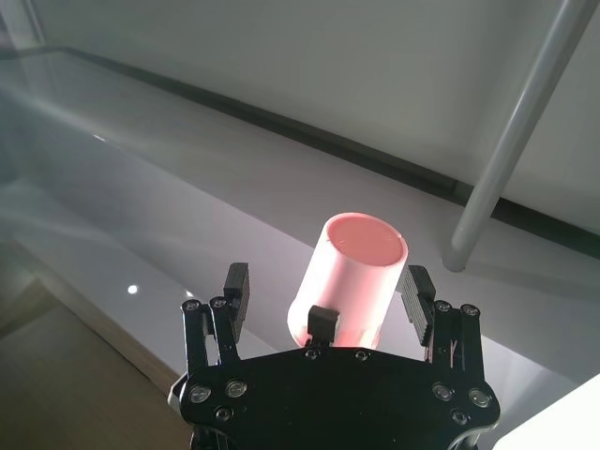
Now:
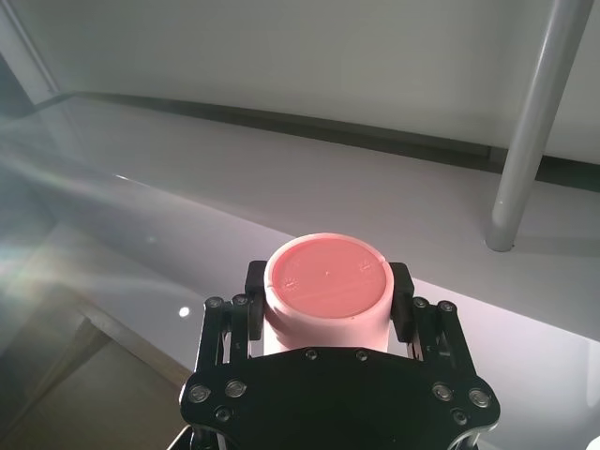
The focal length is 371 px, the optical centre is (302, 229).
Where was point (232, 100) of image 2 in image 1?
[230, 91]
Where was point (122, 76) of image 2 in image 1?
[120, 42]
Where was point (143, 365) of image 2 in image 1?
[92, 333]
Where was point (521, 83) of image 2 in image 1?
[493, 132]
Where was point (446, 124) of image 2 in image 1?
[425, 153]
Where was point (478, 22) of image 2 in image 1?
[467, 73]
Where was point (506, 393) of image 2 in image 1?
hidden
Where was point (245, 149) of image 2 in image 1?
[235, 140]
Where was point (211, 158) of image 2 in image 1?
[202, 142]
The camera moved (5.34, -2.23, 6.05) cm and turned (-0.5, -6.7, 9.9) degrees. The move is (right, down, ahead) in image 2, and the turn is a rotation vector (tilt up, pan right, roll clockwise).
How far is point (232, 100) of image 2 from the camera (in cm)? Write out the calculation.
Same point in image 1: (230, 91)
Lens distortion: small
Corrected for the turn = (230, 91) rotated by (0.5, 6.7, -9.9) degrees = (251, 101)
Shift in x = 251 - 232 = 19 px
Pixels from centre = 251 - 302 = -51 px
Depth = (focal length · move right - pixels from centre · move ahead) / shift = (371 · 5.34 - (-51) · 6.05) / 19 = (1981.14 - (-308.55)) / 19 = 2289.69 / 19 = 120.5 cm
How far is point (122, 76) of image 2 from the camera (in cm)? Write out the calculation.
Same point in image 1: (120, 42)
Lens distortion: small
Corrected for the turn = (120, 42) rotated by (0.5, 6.7, -9.9) degrees = (143, 77)
Shift in x = 143 - 122 = 21 px
Pixels from centre = 143 - 302 = -159 px
Depth = (focal length · move right - pixels from centre · move ahead) / shift = (371 · 5.34 - (-159) · 6.05) / 21 = (1981.14 - (-961.95)) / 21 = 2943.09 / 21 = 140.1 cm
